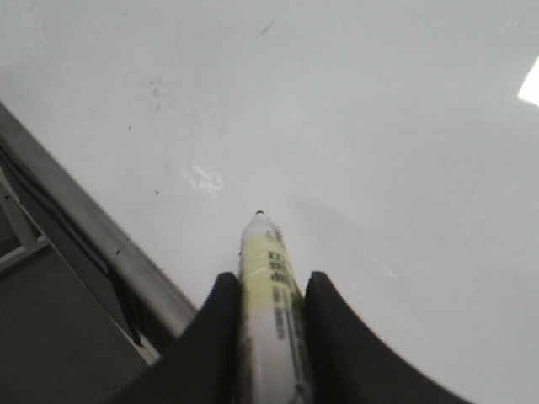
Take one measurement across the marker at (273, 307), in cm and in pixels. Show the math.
True span ≈ 1.3 cm
Opposite edges: (242, 307), (301, 307)
Span in the image = 301 − 242 = 59 px
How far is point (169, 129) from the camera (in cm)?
26.4
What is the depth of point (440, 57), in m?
0.200
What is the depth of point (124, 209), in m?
0.268
